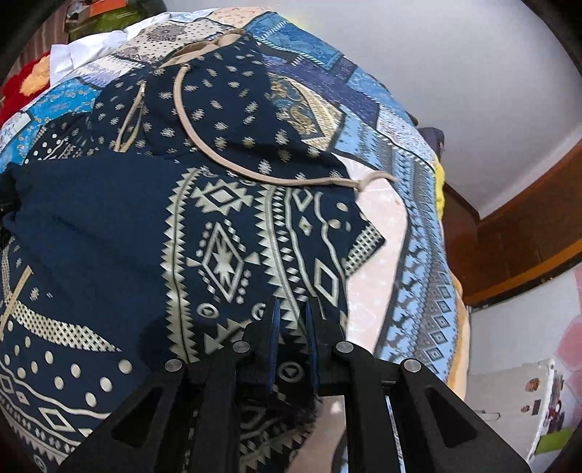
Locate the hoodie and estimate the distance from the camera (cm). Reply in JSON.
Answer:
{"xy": [226, 233], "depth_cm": 13.2}

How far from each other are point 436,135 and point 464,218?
873 millimetres

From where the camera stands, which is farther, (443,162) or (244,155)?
(443,162)

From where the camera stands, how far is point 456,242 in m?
1.320

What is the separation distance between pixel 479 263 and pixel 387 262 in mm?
1838

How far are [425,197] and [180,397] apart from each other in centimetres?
32.1

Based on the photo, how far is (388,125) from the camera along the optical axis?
324 millimetres

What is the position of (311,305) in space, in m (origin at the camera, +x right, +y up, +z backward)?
(0.010, -0.031, -0.112)

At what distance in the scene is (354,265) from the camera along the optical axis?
0.166 m

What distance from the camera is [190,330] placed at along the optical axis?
105mm

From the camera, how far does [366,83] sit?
42.3 centimetres

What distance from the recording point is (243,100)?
16.9 cm

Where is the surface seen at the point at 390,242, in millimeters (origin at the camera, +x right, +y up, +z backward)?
(85, 2, -181)

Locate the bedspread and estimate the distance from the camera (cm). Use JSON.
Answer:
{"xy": [411, 255], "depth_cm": 18.0}

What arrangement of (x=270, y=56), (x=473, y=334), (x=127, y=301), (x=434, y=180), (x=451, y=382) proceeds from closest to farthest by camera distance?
(x=127, y=301), (x=451, y=382), (x=434, y=180), (x=270, y=56), (x=473, y=334)

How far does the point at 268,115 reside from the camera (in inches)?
6.47

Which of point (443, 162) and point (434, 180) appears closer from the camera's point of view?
point (434, 180)

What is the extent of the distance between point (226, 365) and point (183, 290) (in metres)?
0.064

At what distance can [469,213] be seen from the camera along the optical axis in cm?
158.4
